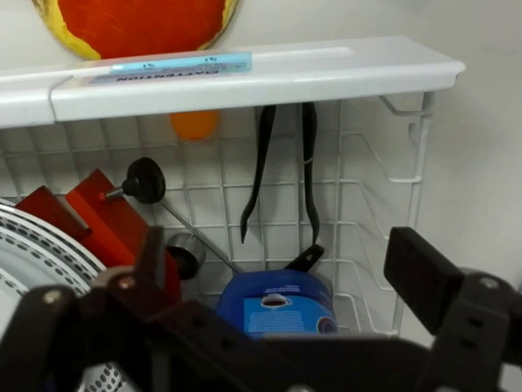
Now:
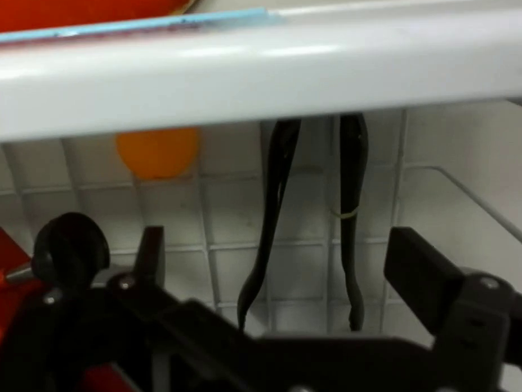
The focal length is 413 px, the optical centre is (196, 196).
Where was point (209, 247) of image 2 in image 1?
[223, 185]
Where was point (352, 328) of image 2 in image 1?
[313, 241]
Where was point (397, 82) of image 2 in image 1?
[281, 95]
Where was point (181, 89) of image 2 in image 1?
[211, 97]
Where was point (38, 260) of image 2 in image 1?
[130, 181]
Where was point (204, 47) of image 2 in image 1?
[219, 83]
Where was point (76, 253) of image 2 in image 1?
[148, 179]
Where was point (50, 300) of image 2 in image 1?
on the gripper
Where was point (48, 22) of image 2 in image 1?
[133, 49]
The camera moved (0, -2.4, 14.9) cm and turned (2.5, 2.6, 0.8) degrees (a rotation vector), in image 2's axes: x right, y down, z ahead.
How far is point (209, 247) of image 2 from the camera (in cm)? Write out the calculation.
In image 1: (223, 185)
Lens distortion: small
Corrected for the turn = (223, 185) rotated by (-2.5, -2.6, -0.8) degrees = (204, 203)
Parallax in y = 203 − 247 = -44 px
Pixels from centre = 203 − 196 = 7 px
Depth = (focal length × move down − pixels from centre × move ahead) / parallax = (413 × (-2.4) − 7 × 14.9) / (-44) = (-991.2 − 104.3) / (-44) = -1095.5 / (-44) = 24.9 cm
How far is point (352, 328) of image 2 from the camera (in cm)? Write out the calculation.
In image 1: (313, 241)
Lens distortion: small
Corrected for the turn = (313, 241) rotated by (-2.5, -2.6, -0.8) degrees = (294, 257)
Parallax in y = 257 − 328 = -71 px
Pixels from centre = 257 − 196 = 61 px
Depth = (focal length × move down − pixels from centre × move ahead) / parallax = (413 × (-2.4) − 61 × 14.9) / (-71) = (-991.2 − 908.9) / (-71) = -1900.1 / (-71) = 26.8 cm
